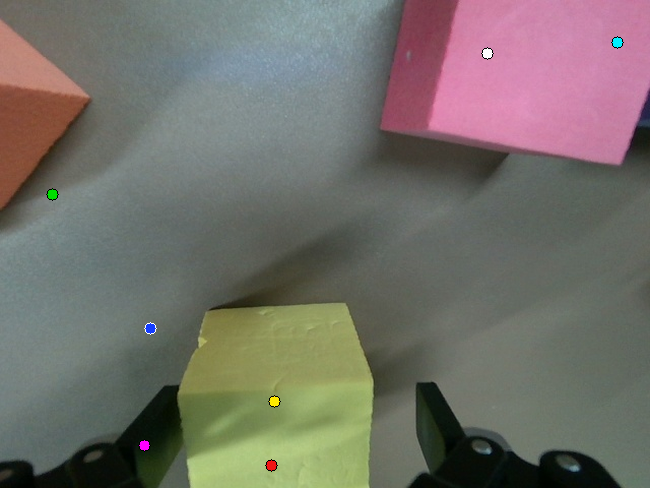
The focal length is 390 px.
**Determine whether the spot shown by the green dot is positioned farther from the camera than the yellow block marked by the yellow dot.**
yep

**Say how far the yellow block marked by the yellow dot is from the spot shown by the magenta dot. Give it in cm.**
4.0

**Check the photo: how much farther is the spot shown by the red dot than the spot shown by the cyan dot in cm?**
2.7

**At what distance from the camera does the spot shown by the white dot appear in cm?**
9.5

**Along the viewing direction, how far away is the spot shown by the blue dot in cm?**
17.4

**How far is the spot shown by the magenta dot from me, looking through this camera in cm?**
11.5

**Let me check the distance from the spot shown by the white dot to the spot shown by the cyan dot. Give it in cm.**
3.4

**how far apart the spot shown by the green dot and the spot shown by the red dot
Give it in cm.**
13.1

